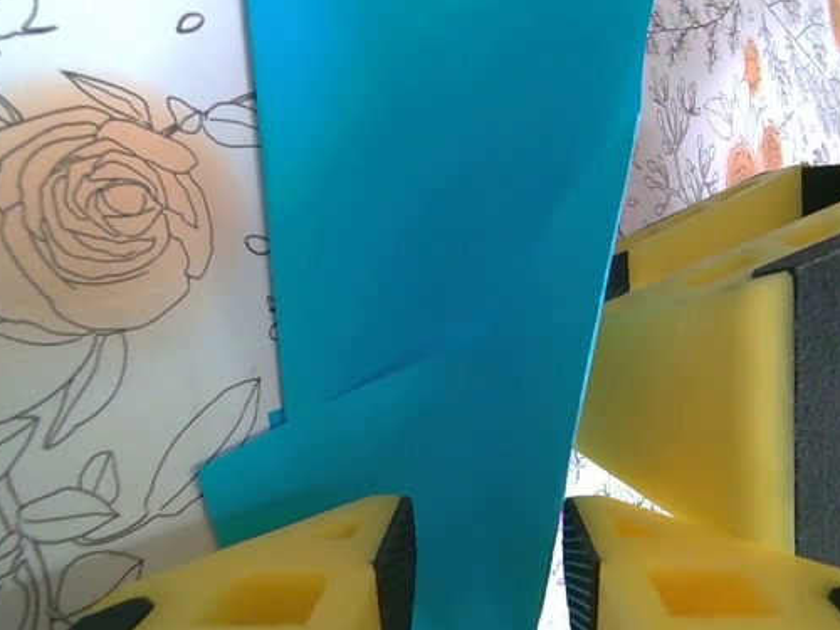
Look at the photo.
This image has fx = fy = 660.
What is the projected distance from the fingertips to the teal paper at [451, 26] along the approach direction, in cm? 3.0
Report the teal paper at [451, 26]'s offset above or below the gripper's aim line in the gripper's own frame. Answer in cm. up: 6.4
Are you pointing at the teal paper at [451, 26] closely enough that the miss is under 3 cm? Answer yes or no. no
